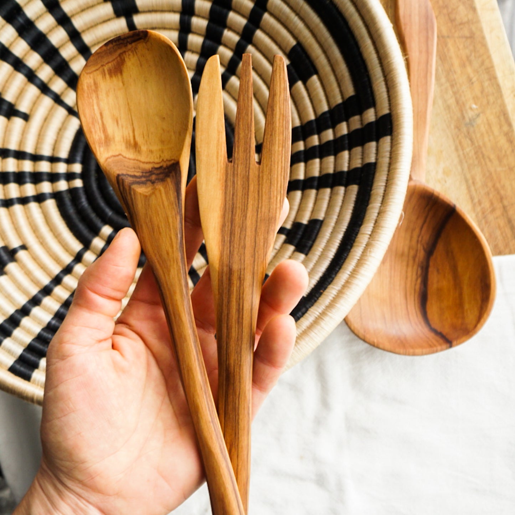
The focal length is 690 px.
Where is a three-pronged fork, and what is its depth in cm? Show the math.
Pixel: (239, 233)
Endpoints: (245, 54), (245, 505)
Apparent size = 505 - 54 = 451 px
True size ≈ 20.5 cm
Distance = focal length · true size / apparent size = 690 · 20.5 / 451 = 31.4 cm
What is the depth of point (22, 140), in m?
0.438
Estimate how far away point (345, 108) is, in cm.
39.2
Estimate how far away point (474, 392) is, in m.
0.444
